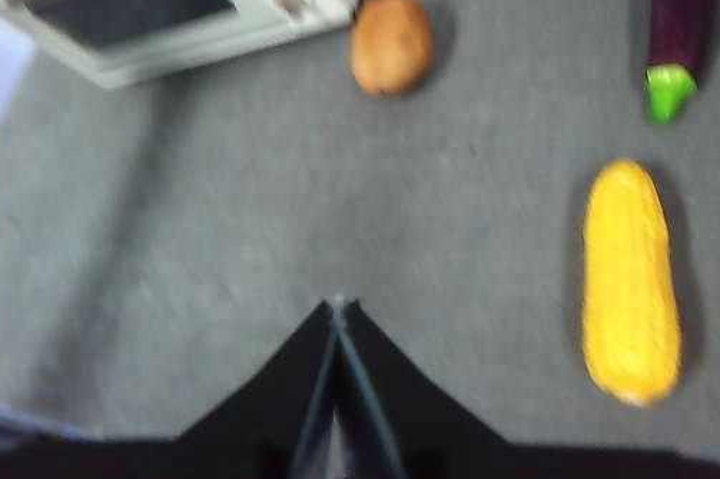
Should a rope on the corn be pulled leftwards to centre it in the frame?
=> yes
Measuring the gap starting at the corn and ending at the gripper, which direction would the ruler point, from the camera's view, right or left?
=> left
